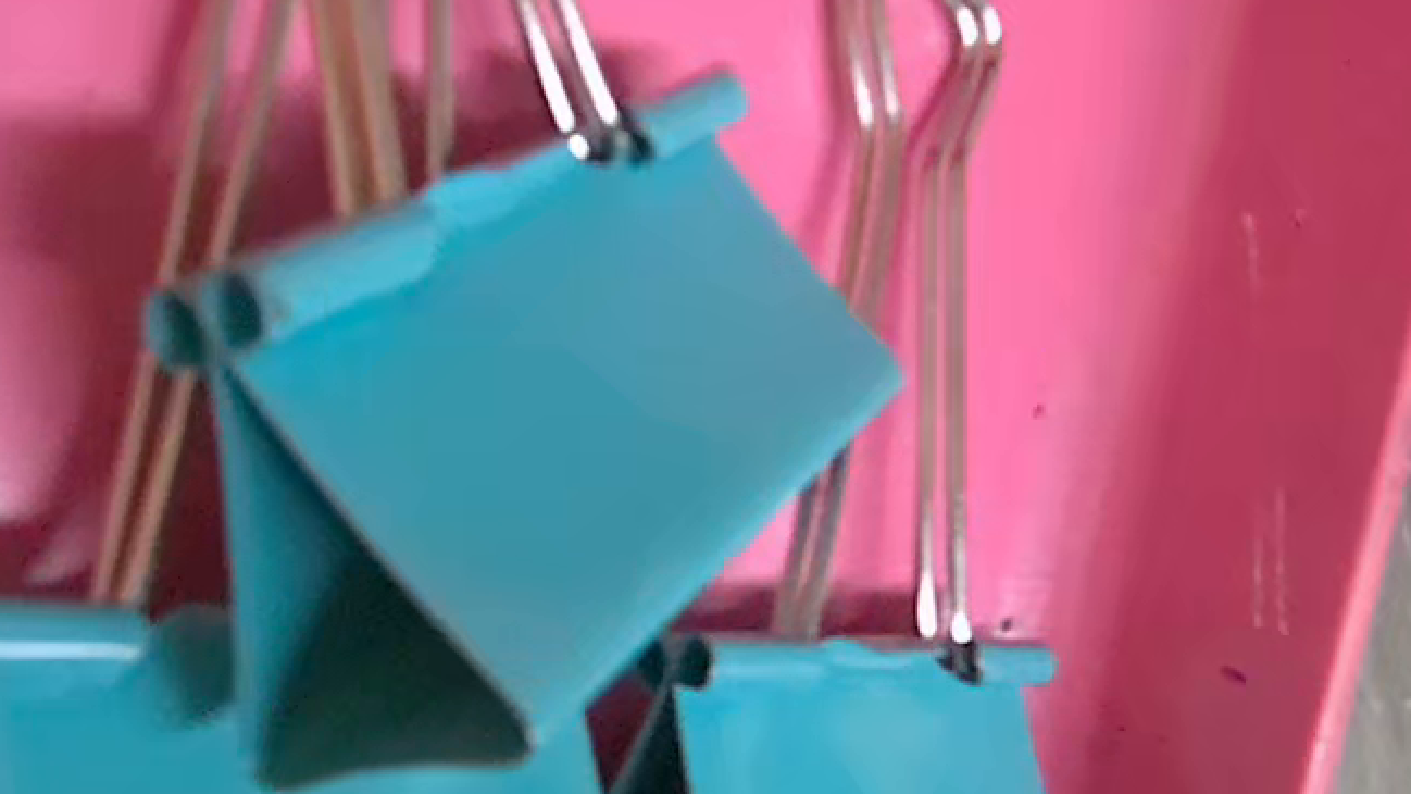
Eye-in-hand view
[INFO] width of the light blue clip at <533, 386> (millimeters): 26
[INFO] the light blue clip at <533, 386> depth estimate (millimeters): 78
